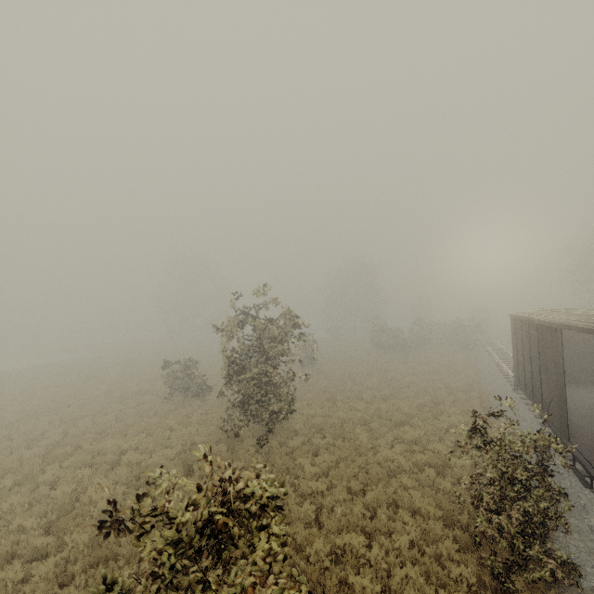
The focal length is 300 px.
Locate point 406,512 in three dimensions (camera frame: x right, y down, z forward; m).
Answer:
(3.10, 6.07, 8.36)

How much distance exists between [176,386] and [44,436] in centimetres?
694

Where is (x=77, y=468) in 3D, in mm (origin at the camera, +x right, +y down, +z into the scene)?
(-7945, 6198, 10750)

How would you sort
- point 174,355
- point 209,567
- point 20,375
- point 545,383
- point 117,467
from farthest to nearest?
point 174,355 > point 20,375 > point 117,467 > point 545,383 > point 209,567

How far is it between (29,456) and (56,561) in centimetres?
723

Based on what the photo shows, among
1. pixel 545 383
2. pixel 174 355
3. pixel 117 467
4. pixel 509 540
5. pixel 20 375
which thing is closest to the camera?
pixel 509 540

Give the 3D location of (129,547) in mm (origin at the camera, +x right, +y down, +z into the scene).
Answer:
(-4123, 6155, 7309)

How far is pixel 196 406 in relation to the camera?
1766 cm

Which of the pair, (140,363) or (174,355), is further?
(174,355)

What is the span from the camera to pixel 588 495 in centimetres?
825

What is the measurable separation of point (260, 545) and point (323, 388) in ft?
55.4

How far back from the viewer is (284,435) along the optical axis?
543 inches

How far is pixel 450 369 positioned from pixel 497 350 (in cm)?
1132

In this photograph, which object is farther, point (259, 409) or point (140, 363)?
point (140, 363)

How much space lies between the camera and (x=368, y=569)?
6520mm

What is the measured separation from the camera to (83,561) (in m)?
6.72

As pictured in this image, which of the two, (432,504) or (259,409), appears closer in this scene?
(432,504)

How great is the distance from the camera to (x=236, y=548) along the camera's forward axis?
4719 mm

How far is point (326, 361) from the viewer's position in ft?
105

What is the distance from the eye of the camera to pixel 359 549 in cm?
725
